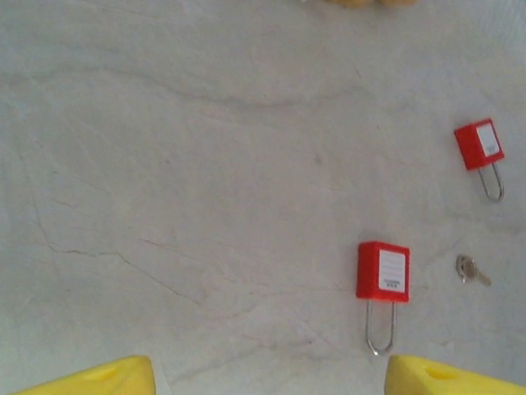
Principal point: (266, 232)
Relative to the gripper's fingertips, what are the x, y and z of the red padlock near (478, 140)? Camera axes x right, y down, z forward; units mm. (211, -127, 282)
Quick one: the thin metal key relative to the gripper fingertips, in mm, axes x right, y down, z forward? (196, 2, 274)
